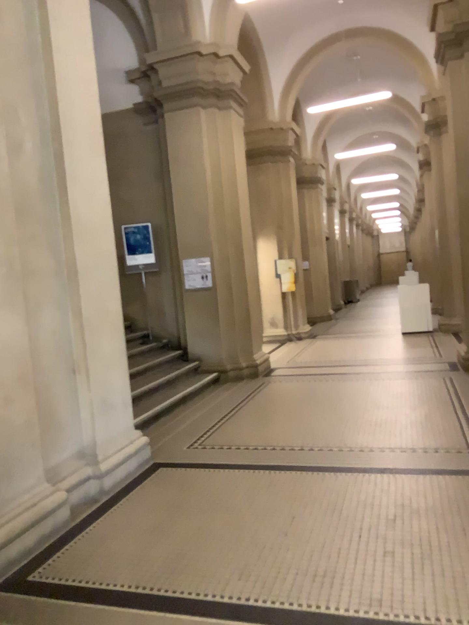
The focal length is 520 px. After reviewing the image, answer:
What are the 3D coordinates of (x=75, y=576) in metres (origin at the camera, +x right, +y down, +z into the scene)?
(-0.82, 1.36, 2.65)

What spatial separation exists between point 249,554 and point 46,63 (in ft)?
11.2

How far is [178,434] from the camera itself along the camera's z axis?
4.83 metres

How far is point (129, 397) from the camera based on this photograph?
427 centimetres

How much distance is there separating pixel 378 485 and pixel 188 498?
1.28m

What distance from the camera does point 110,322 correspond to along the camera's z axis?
13.1ft

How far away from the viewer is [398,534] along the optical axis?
9.06 ft

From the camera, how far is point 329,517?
9.94 feet

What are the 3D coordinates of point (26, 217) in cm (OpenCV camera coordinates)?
(-133, -60, 330)

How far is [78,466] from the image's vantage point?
3.56 metres

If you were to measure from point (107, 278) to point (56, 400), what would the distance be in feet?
3.34

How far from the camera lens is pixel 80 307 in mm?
3779

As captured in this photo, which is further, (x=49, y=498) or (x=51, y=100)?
(x=51, y=100)

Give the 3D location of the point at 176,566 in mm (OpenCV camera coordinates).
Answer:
(-307, 1319, 2662)

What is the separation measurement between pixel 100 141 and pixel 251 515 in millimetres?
2967

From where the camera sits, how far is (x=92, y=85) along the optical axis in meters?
3.99

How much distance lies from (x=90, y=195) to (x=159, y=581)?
2678 mm

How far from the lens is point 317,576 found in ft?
8.03

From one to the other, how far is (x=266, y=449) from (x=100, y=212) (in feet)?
7.62

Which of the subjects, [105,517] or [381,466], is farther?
[381,466]
